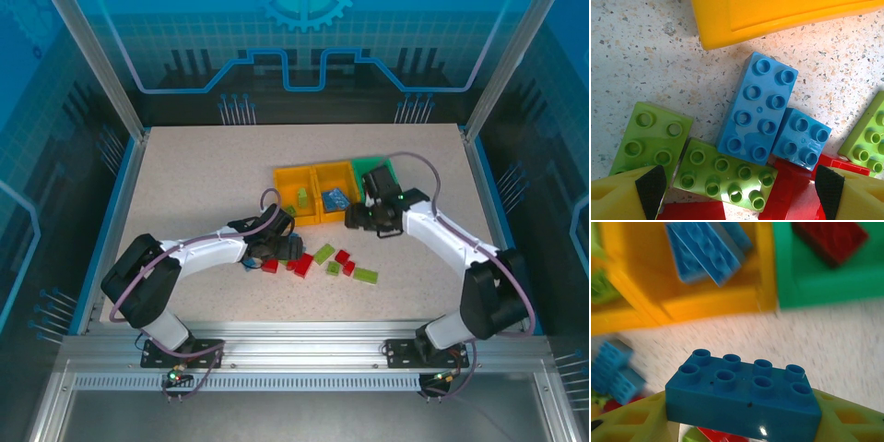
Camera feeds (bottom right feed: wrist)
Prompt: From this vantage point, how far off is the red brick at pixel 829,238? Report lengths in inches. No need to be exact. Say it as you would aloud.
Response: Six inches.

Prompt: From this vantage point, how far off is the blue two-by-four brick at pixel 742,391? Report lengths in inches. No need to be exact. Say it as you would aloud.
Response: Three inches.

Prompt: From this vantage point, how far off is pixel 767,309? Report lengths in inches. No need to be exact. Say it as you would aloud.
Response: Six inches.

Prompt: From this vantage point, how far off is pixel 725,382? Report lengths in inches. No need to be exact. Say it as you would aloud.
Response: Three inches.

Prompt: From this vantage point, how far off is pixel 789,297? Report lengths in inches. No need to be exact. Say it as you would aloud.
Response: Six inches.

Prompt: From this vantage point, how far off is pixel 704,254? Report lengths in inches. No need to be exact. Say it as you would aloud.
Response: Six inches.

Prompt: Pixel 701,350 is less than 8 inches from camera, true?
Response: Yep.

